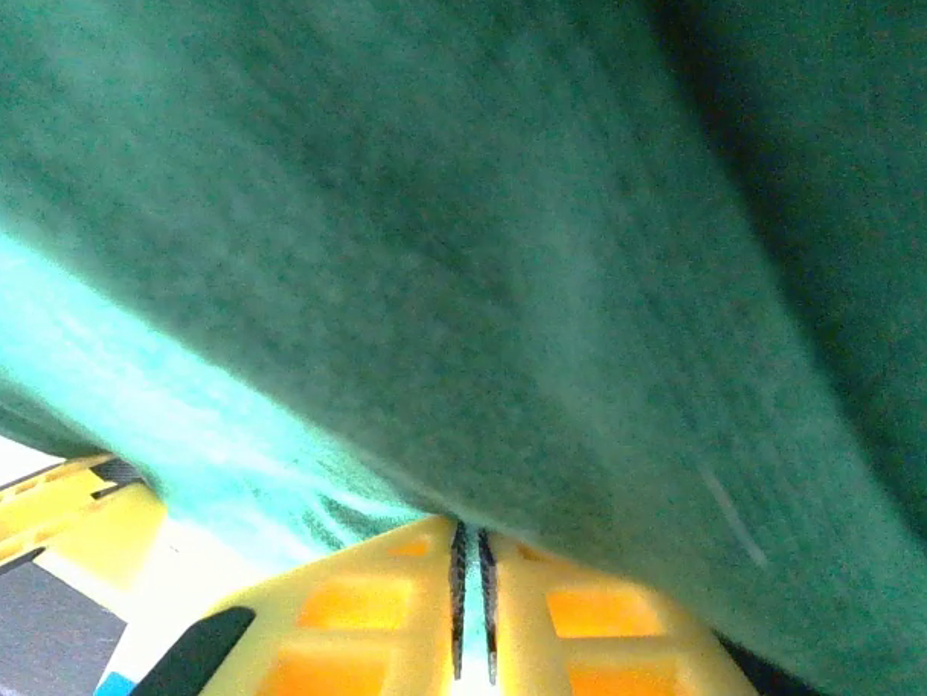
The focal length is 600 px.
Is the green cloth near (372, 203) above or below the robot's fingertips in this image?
above
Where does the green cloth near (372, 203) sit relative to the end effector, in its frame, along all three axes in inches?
0.5 inches left / 2.1 inches up / 0.1 inches forward
